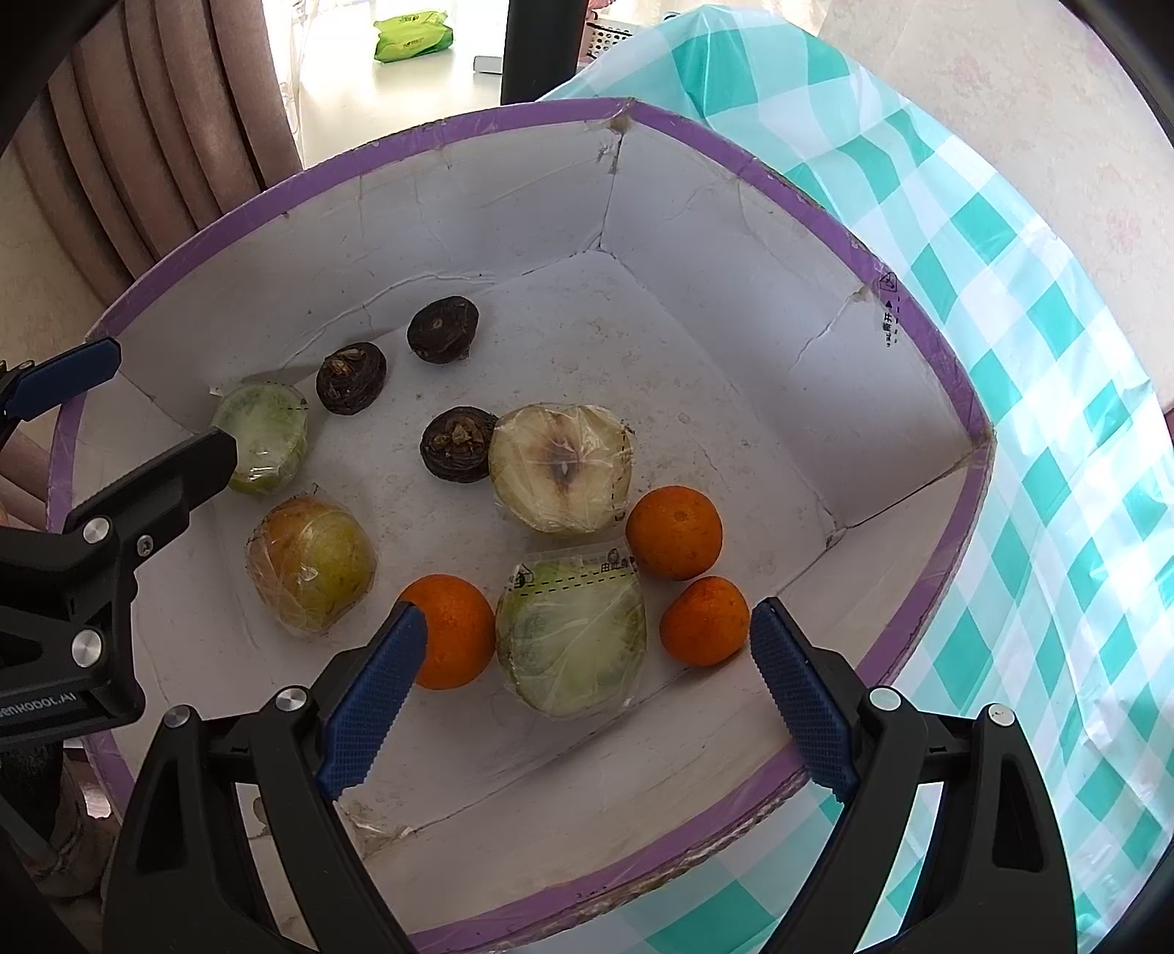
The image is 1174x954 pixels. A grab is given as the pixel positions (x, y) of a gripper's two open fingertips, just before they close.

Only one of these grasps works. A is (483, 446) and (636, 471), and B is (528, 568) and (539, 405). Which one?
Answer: A

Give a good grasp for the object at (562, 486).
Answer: [[484, 515], [636, 452]]

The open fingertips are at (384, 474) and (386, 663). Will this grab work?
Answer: No

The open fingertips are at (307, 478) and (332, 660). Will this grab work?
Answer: Yes

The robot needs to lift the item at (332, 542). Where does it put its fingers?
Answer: [[285, 654], [348, 482]]

